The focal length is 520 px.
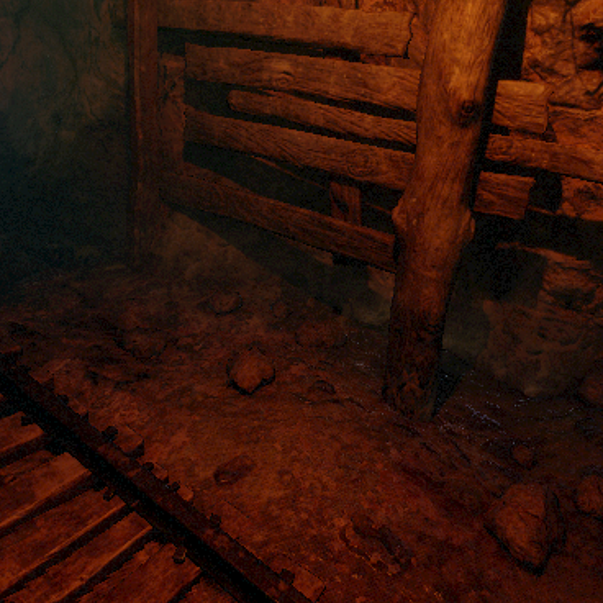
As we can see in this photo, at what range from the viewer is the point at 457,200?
2.71 meters

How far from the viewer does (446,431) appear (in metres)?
3.30

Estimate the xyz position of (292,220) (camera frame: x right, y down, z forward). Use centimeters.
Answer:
(-5, -60, 369)

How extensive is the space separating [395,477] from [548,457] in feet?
3.41

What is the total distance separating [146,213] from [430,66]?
2.77 m

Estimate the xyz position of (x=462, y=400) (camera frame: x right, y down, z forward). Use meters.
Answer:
(1.12, 0.65, 3.67)

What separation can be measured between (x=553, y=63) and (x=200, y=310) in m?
3.10

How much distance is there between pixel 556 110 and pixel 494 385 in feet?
6.51

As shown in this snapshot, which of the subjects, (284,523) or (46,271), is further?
(46,271)

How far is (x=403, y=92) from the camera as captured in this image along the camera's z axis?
9.52 ft

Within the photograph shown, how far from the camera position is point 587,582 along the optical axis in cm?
249

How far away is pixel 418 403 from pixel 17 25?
5.87 m

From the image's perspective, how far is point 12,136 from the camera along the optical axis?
6.26 metres

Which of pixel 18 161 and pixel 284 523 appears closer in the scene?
pixel 284 523

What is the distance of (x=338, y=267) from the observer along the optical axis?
431 centimetres

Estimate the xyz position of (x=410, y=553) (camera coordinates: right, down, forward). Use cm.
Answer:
(50, 108, 250)

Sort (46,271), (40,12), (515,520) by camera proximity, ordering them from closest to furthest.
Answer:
(515,520), (46,271), (40,12)

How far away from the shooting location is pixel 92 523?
2499mm

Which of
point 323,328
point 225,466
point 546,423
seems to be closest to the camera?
point 225,466

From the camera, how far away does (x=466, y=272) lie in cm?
395

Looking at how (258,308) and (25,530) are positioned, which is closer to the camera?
(25,530)

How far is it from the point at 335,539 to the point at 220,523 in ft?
1.67

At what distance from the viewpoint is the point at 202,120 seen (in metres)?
3.90
